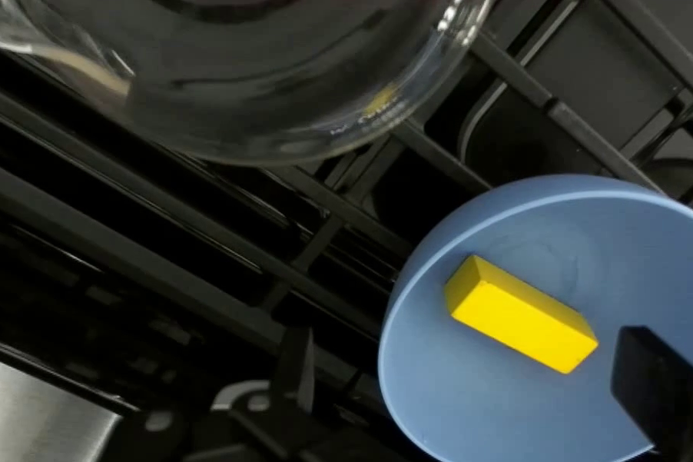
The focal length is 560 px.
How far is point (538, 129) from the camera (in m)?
0.282
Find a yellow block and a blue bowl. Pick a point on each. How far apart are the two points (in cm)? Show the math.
Yellow block: at (520, 315), depth: about 29.5 cm
Blue bowl: at (662, 251), depth: about 26.3 cm
Offset in the image plane: about 6.5 cm
Depth offset = 29.5 - 26.3 = 3.2 cm
Straight-line distance = sqrt(offset in the image plane^2 + depth offset^2) = sqrt(6.5^2 + 3.2^2) = 7.2 cm
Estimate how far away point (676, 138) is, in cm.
28.3
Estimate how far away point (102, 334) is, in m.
0.315
